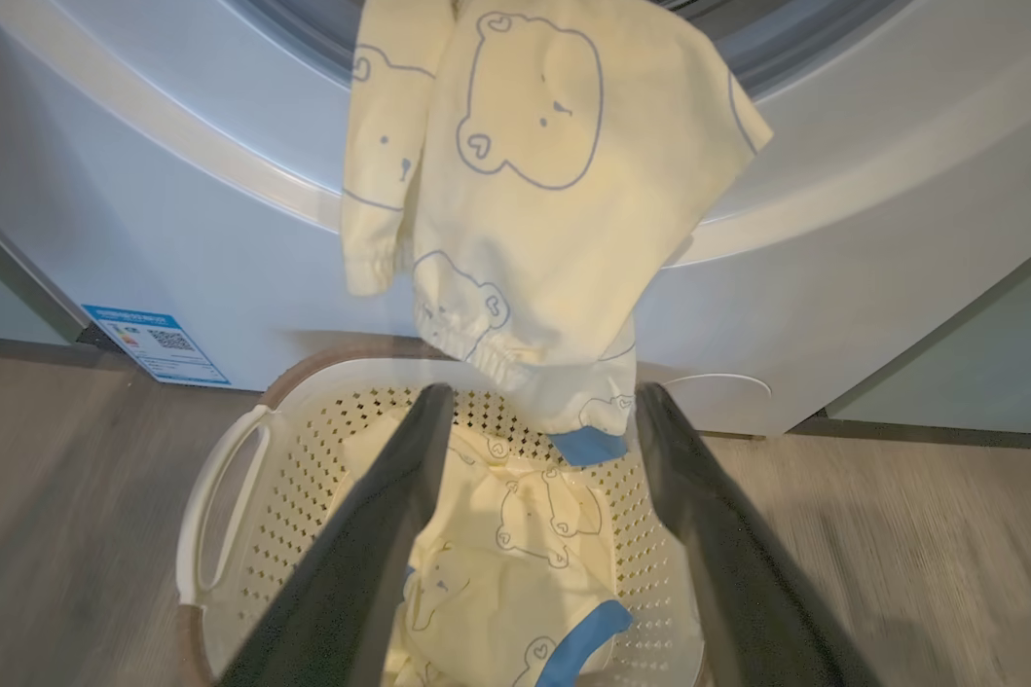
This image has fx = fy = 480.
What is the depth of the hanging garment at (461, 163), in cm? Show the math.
Real size ≈ 14.3 cm
Edge pixels: (348, 111), (669, 260)
Apparent size = √((669 - 348)² + (260 - 111)²) = 354 px
Depth = focal length × real size / apparent size = 480 × 14.3 / 354 = 19.4 cm
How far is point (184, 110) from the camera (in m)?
0.214
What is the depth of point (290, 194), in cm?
24.6
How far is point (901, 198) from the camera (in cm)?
22.3
